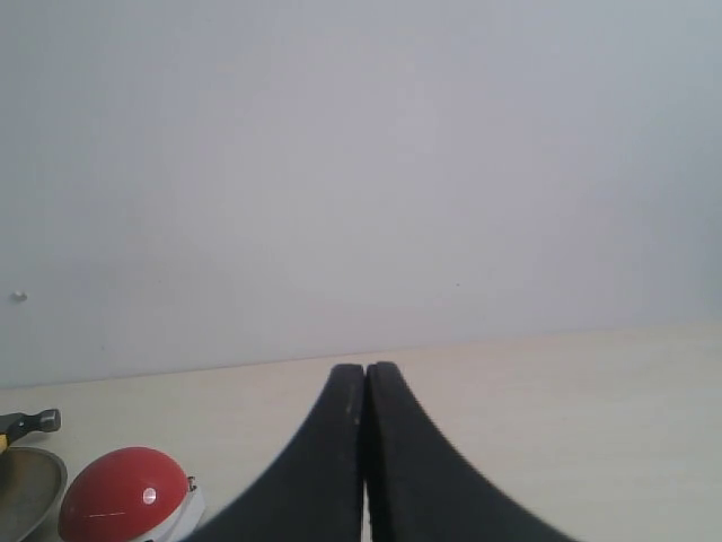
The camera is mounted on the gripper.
Looking at this photo, what's the depth of the red button at 117,497? A rough figure will do. Answer in a sentence. -> I'd say 40 cm.
Less than 40 cm between the lens and the point at 129,337? Yes or no? -> no
Which is nearest the camera out of the point at 37,363 and the point at 306,95? Answer in a sentence. -> The point at 306,95 is closest.
Estimate depth: the point at 72,105. A rough figure will do. Tell me briefly. -> 63 cm from the camera.
Measure the point at 96,411 to the point at 37,363, straight line. A rough figure will do. Answer in a sentence. -> The distance is about 14 cm.
Please report the distance between the lens and the point at 302,335. A rough figure will do. Tell me briefly. -> Looks like 72 cm.
Between the red button at 117,497 and the point at 266,337, what's the distance? A rough figure will do. Tell me briefly. -> Estimated: 33 cm.
